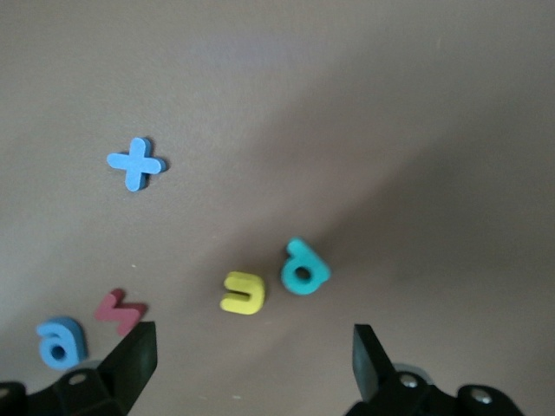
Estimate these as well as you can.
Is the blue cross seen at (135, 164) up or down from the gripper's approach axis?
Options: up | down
up
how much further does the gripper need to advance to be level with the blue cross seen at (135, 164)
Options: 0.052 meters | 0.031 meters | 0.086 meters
0.031 meters
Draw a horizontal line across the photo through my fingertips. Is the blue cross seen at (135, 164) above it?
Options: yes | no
yes
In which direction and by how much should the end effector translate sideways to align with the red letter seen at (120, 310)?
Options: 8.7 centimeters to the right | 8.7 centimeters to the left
8.7 centimeters to the left
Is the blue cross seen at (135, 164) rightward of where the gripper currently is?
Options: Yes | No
No
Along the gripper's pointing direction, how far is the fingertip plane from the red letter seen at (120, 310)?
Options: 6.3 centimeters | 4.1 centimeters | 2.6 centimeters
4.1 centimeters
